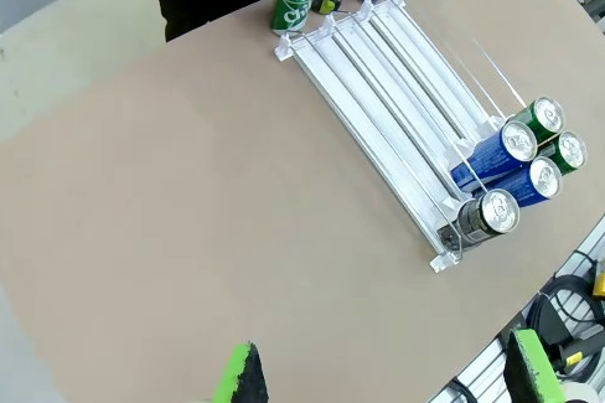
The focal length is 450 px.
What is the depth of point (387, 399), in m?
0.547
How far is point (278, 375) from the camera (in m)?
0.513
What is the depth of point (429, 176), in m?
0.617
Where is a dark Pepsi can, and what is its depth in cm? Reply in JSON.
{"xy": [533, 184], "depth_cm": 50.0}
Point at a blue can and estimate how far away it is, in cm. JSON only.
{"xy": [512, 146], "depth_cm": 50.3}
